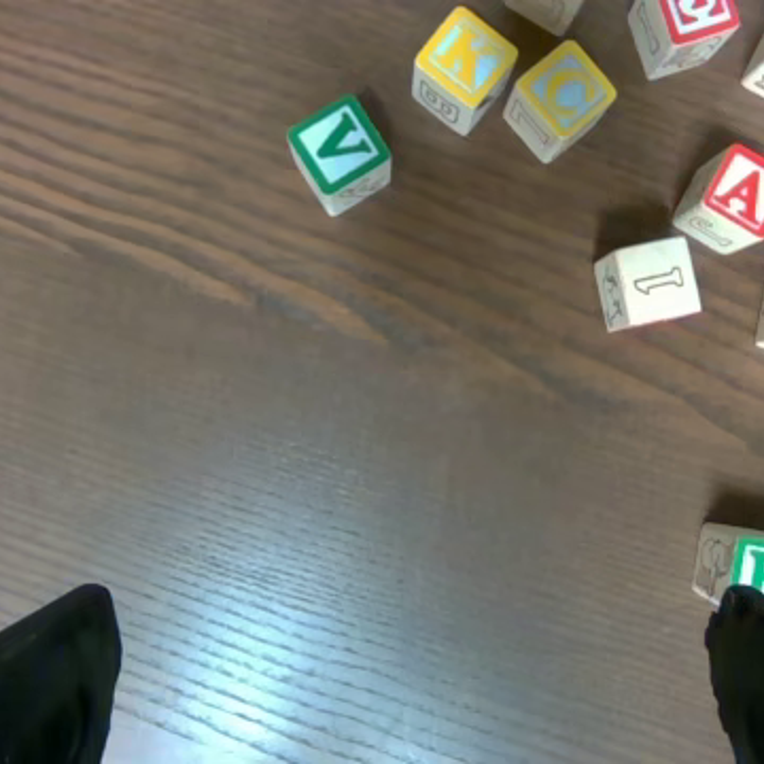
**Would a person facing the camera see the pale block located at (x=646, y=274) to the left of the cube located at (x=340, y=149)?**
yes

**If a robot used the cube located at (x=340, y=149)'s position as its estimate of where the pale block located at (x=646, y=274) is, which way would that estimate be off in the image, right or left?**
left

